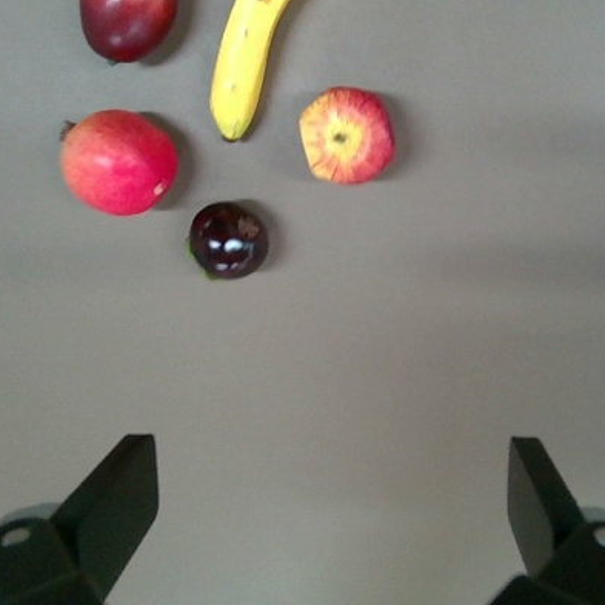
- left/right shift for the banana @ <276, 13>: left: 5.6 cm
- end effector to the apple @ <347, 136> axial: 25.0 cm
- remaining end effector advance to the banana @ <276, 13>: 27.3 cm
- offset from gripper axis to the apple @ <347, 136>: left: 0.5 cm, up: 11.2 cm
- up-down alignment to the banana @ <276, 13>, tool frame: up: 20.0 cm
